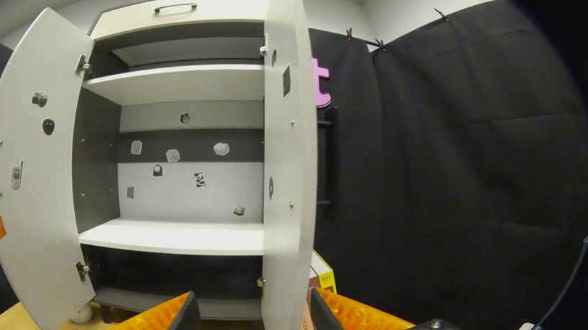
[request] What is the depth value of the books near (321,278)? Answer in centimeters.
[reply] ~50.3 centimeters
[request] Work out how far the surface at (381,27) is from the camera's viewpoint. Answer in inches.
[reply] ~52.6 inches
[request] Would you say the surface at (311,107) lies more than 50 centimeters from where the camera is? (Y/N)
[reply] N
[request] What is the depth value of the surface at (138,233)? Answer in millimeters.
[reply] ~475 millimeters
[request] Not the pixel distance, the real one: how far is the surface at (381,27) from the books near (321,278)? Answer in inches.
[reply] ~70.1 inches
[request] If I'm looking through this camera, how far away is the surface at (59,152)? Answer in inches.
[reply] ~13.0 inches
